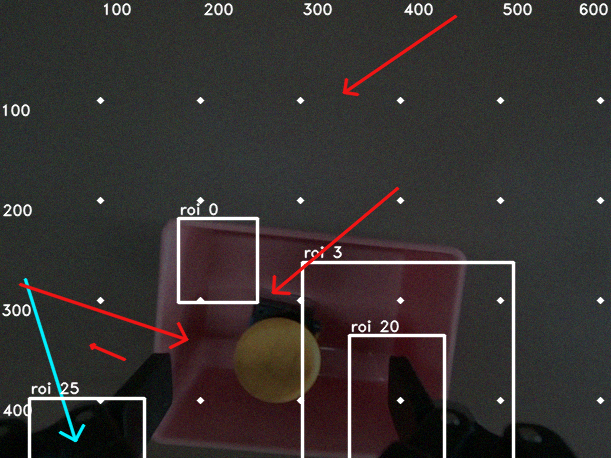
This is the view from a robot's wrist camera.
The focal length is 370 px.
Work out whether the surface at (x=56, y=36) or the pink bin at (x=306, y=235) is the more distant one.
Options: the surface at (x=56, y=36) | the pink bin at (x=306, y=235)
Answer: the surface at (x=56, y=36)
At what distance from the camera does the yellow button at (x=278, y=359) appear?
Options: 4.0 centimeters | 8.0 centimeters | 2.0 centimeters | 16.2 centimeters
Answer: 16.2 centimeters
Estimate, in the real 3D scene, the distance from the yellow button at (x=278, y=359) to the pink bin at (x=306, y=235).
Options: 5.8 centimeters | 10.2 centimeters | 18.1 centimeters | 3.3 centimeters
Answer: 5.8 centimeters
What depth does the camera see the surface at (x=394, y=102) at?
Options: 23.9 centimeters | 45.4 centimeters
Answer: 23.9 centimeters
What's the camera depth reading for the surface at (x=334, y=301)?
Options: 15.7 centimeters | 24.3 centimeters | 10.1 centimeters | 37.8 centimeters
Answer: 24.3 centimeters
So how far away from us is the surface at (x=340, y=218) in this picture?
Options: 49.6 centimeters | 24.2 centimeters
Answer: 24.2 centimeters
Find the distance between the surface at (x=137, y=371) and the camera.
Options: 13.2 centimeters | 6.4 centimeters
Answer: 13.2 centimeters
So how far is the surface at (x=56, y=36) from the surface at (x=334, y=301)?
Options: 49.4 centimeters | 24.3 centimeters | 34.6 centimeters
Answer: 24.3 centimeters
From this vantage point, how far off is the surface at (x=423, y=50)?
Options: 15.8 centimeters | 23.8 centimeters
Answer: 23.8 centimeters
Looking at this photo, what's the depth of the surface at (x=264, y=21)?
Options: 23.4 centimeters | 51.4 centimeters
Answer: 23.4 centimeters
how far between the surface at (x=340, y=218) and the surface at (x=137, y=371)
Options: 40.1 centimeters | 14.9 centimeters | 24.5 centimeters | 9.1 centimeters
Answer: 14.9 centimeters
